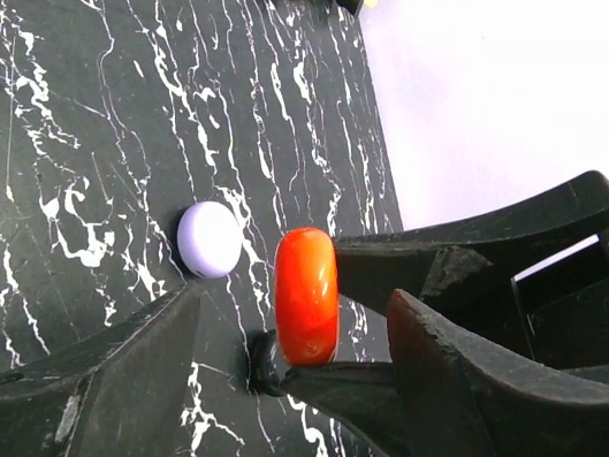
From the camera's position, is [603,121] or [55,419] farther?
[603,121]

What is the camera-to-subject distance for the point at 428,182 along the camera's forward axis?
2.330ft

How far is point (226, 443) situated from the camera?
289 millimetres

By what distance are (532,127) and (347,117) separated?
27.4 centimetres

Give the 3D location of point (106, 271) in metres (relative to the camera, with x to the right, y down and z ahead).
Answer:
(-0.103, 0.022, 0.231)

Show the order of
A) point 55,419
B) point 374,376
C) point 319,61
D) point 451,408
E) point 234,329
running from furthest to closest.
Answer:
point 319,61
point 234,329
point 374,376
point 451,408
point 55,419

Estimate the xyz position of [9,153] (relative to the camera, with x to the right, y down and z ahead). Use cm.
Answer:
(-13.0, -3.3, 19.6)

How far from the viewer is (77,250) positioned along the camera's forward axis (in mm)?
219

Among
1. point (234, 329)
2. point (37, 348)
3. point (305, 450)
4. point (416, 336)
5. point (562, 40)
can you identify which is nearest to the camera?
point (416, 336)

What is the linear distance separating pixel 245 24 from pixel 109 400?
14.50 inches

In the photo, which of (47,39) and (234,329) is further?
(234,329)

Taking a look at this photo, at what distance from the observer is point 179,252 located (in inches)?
10.94

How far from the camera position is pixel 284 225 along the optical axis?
39.4cm

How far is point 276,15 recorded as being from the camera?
17.23 inches

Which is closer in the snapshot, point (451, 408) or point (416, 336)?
point (451, 408)

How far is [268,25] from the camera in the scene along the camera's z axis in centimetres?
42.0

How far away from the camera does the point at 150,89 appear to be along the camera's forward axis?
0.28 m

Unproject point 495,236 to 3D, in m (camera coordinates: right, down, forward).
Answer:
(0.073, 0.003, 0.174)

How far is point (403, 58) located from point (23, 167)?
598 mm

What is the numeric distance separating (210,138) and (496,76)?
0.48 m

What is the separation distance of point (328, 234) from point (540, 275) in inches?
11.23

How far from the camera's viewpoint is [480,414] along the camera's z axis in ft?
0.24

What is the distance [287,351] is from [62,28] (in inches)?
8.08
